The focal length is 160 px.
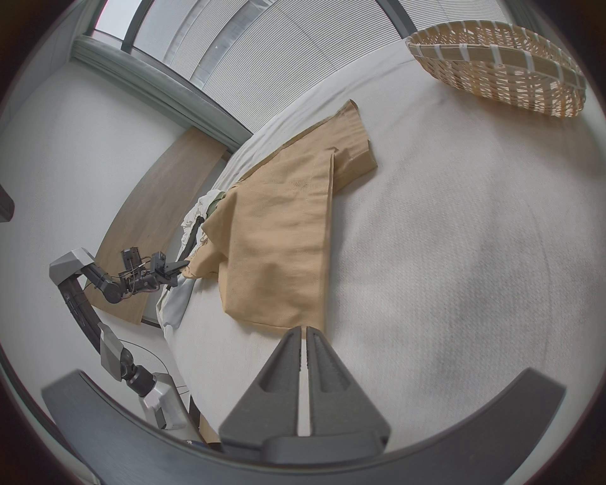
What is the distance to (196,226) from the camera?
1.943 ft

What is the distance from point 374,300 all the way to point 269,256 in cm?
8.6

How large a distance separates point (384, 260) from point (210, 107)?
1.55 m

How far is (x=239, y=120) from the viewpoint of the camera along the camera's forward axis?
1150 mm

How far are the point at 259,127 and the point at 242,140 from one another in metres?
0.19

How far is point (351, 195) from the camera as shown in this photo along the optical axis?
0.16m

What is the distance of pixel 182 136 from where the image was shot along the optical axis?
99.0 centimetres

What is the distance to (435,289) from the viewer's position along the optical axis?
0.256 ft

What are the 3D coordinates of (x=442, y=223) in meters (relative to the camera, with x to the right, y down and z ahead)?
(0.094, -0.013, 0.089)

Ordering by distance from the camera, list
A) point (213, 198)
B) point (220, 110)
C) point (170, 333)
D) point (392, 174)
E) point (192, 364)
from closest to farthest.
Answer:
point (392, 174)
point (192, 364)
point (170, 333)
point (213, 198)
point (220, 110)

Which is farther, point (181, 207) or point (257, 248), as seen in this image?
point (181, 207)

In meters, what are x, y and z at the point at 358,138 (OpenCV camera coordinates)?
(0.078, -0.146, 0.197)

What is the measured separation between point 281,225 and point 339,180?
0.09m

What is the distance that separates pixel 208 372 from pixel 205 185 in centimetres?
126.2

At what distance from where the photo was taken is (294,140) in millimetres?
356

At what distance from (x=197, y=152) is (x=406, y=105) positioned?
4.748ft

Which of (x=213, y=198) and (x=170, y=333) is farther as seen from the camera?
(x=213, y=198)

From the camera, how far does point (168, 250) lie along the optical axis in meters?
0.85

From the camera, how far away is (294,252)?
0.412 feet

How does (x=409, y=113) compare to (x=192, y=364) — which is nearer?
(x=409, y=113)

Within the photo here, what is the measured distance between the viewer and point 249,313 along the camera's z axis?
0.14 meters

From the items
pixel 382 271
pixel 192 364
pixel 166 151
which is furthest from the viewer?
pixel 166 151

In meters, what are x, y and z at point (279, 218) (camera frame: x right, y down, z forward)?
(-0.020, -0.022, 0.146)
